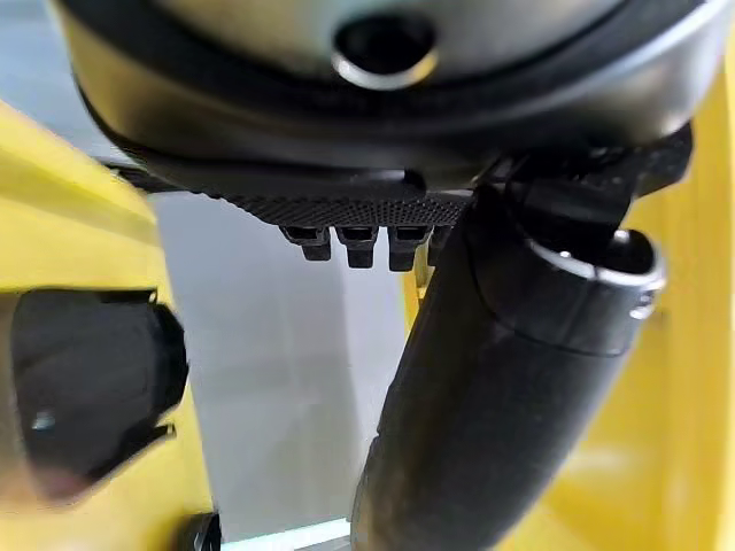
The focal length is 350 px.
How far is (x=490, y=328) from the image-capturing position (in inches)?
2.38

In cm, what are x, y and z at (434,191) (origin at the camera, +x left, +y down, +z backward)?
(-0.9, -1.8, -6.5)

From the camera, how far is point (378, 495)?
79 mm

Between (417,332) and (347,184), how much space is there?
32mm

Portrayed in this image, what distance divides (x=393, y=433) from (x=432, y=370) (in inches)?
0.74

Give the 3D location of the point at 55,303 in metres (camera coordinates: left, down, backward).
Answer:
(0.225, 0.010, -0.238)

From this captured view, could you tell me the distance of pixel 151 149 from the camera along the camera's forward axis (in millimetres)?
57

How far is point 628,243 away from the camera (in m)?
0.061

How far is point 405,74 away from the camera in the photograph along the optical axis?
0.047 meters

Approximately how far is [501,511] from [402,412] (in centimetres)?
2.7

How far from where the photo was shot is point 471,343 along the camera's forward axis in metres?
0.063

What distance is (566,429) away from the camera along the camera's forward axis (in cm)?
6.3

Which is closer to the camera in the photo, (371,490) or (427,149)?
(427,149)

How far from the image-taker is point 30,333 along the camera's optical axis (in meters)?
0.209

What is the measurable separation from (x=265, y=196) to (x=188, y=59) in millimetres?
28

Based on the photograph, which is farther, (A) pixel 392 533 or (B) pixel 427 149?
(A) pixel 392 533

